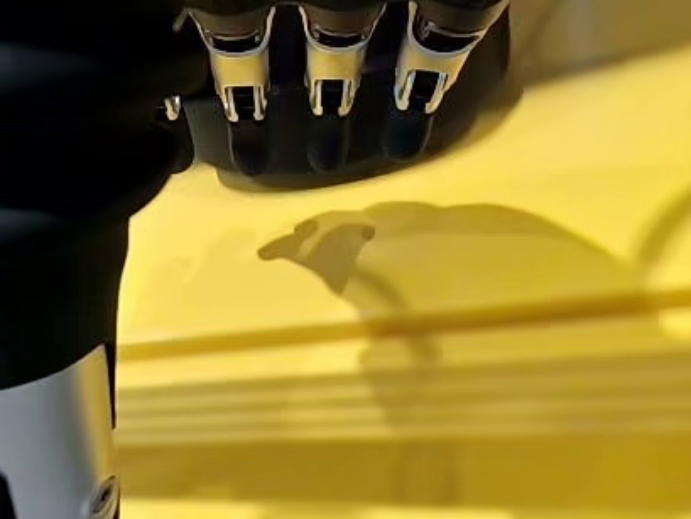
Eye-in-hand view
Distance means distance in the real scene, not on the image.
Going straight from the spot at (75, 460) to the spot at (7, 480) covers 1 centimetre.
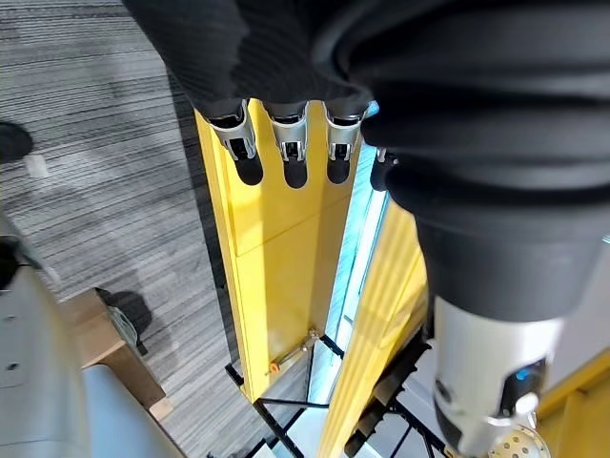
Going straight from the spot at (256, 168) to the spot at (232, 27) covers 11 centimetres.
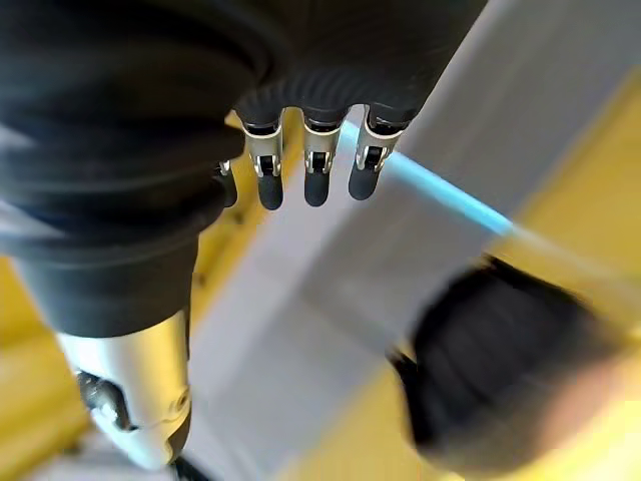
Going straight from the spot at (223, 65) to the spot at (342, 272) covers 90 centimetres.
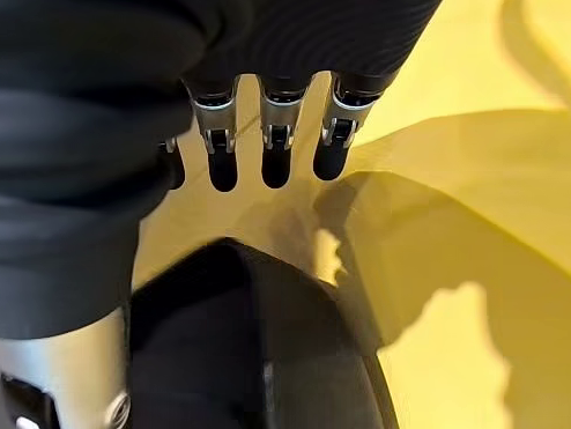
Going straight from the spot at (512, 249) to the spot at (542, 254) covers 1 centimetre.
